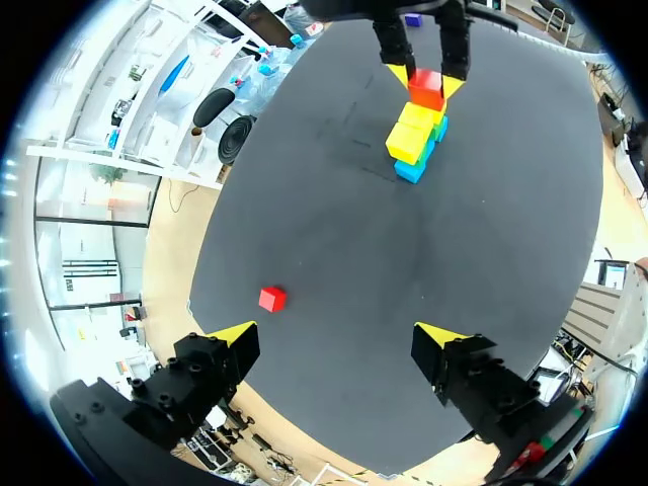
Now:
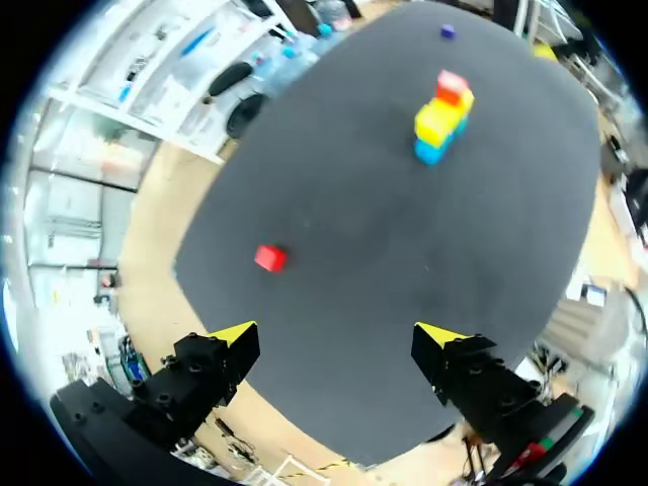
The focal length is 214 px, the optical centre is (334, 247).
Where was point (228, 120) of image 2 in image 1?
[220, 147]
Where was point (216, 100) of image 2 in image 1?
[204, 129]
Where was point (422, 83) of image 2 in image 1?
[395, 85]
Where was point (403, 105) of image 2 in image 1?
[377, 116]
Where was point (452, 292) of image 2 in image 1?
[449, 311]
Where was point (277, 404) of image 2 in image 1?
[300, 423]
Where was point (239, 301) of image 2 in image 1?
hidden
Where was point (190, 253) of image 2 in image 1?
[201, 293]
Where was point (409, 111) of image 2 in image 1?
[385, 122]
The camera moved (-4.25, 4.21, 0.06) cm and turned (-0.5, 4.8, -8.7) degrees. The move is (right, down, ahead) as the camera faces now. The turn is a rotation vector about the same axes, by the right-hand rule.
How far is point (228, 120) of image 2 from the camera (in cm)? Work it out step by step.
Match in image 1: (220, 147)
Lens distortion: too large to triangulate
Estimated depth ≈ 95.8 cm
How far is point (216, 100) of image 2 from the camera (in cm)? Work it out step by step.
Match in image 1: (204, 129)
Lens distortion: too large to triangulate
Estimated depth ≈ 98.5 cm
